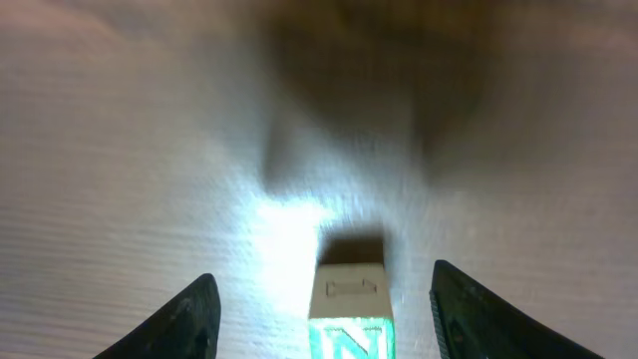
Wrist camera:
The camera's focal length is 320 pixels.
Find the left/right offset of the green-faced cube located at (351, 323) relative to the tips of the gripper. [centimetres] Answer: 1.2 centimetres to the right
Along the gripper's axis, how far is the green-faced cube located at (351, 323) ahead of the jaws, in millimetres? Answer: ~8 millimetres
